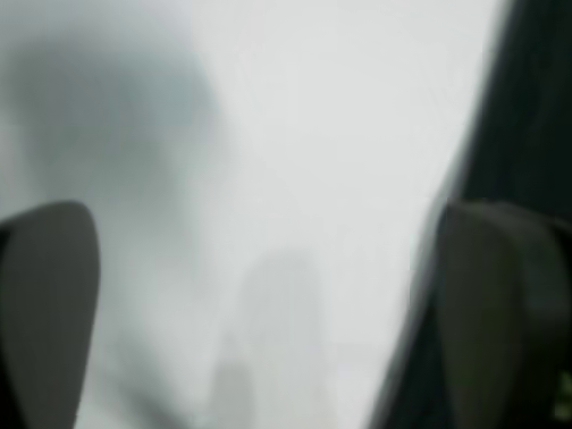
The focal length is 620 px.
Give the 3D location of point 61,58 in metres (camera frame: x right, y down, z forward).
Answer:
(-0.074, -0.051, 0.204)

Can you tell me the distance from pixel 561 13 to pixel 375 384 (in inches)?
5.11

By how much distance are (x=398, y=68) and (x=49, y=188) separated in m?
0.119

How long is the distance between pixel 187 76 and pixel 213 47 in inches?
0.49

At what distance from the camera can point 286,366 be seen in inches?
7.73

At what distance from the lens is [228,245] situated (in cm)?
19.7

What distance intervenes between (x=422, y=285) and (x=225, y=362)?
68mm

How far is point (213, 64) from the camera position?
0.200 metres

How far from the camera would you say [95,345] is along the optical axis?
201 mm

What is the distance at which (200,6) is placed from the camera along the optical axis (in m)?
0.202

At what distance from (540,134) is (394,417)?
0.101m

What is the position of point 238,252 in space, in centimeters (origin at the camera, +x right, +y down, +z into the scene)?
(-1.5, 1.2, 19.6)

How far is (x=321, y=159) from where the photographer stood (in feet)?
0.639

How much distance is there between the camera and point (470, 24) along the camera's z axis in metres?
0.195

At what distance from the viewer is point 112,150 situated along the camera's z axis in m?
0.201

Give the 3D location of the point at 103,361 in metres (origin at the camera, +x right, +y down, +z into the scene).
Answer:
(-0.061, 0.049, 0.201)

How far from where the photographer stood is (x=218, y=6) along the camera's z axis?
20.1cm
